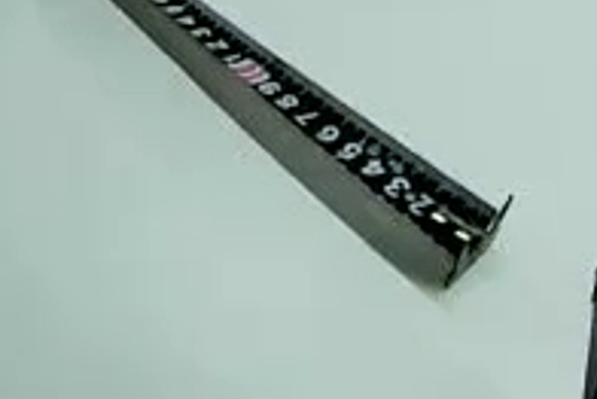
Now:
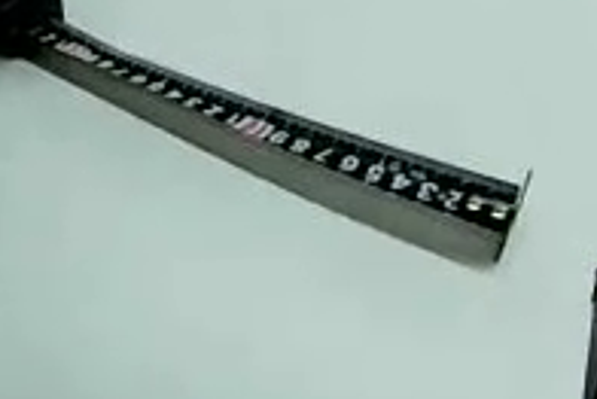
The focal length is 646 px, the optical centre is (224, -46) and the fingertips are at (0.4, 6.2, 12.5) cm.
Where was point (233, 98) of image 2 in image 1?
[241, 38]
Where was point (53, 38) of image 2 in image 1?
out of view
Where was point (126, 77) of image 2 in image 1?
out of view
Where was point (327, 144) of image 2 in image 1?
[314, 107]
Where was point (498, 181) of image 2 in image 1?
[477, 199]
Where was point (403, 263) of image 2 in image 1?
[349, 257]
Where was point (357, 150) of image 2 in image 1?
[342, 122]
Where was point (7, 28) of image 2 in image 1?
out of view
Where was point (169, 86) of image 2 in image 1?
[186, 12]
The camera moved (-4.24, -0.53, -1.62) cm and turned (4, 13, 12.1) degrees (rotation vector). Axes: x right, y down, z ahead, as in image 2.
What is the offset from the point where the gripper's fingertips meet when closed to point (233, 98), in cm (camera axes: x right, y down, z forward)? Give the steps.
Match in image 1: (241, 38)
Lens distortion: small
Corrected for the turn = (241, 38) rotated by (-4, -13, -12.1) degrees = (116, 96)
Disparity in x = 116 - 233 = -117 px
Pixels from centre = 116 - 224 = -108 px
Depth = (focal length · move right - pixels from centre · move ahead) / disparity = (646 · (-4.24) - (-108) · (-1.62)) / (-117) = (-2739.04 - 174.96) / (-117) = -2914 / (-117) = 24.9 cm
Right of the camera = (x - centre x) · depth / focal length = (233 - 224) · 24.9 / 646 = 0.3 cm
Down from the camera = (y - centre y) · depth / focal length = (98 - (-46)) · 24.9 / 646 = 5.6 cm
Offset = (right, down, depth) - fingertips = (0.3, 5.6, 24.9) - (0.4, 6.2, 12.5) = (-0.1, -0.6, 12.4) cm
Between the fingers? no
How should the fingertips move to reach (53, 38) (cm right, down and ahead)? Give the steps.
Match in image 1: out of view, so can't triangulate
Depth ≈ 30.2 cm
Right of the camera ≈ -8.2 cm
Down from the camera ≈ 4.0 cm
Offset = (right, down, depth) - fingertips = (-8.2, 4.0, 30.2) - (0.4, 6.2, 12.5) = (-8.6, -2.2, 17.7) cm
Between the fingers? no
